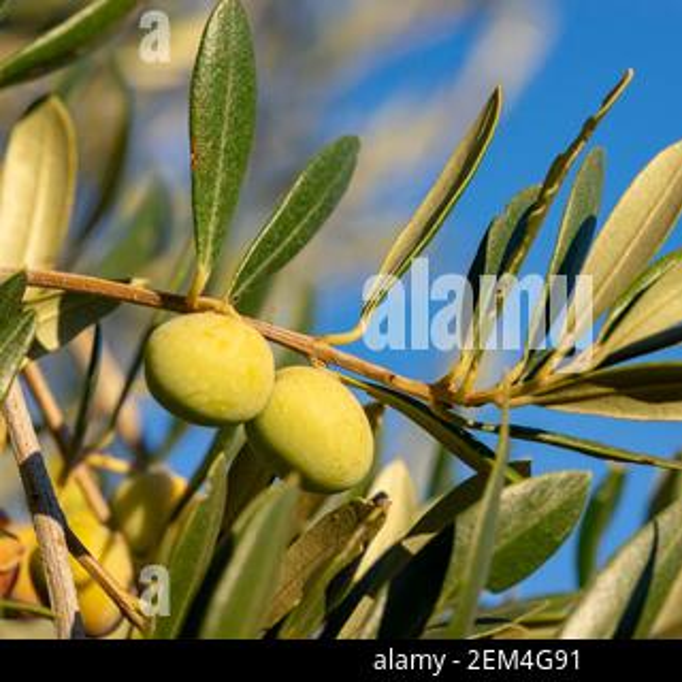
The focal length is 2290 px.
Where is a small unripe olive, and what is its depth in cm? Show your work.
Pixel: (209, 369)
Edges: (145, 350), (271, 386)
Size in pixels = √((271 − 145)² + (386 − 350)²) = 131 px
True size ≈ 2.1 cm
Depth = focal length × true size ÷ size in pixels = 2290 × 2.1 ÷ 131 = 36.7 cm
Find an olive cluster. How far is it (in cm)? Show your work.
Pixel: (261, 399)
Edges: (152, 335), (371, 463)
Size in pixels = √((371 − 152)² + (463 − 335)²) = 254 px
True size ≈ 4.1 cm
Depth = focal length × true size ÷ size in pixels = 2290 × 4.1 ÷ 254 = 37.0 cm
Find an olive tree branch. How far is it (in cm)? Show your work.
Pixel: (261, 325)
Edges: (1, 269), (495, 401)
Size in pixels = √((495 − 1)² + (401 − 269)²) = 511 px
True size ≈ 8.4 cm
Depth = focal length × true size ÷ size in pixels = 2290 × 8.4 ÷ 511 = 37.6 cm
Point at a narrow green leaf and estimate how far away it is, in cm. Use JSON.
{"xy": [668, 391], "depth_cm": 37.2}
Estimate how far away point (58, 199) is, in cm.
48.8
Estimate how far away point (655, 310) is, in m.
0.372
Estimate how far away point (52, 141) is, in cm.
49.0
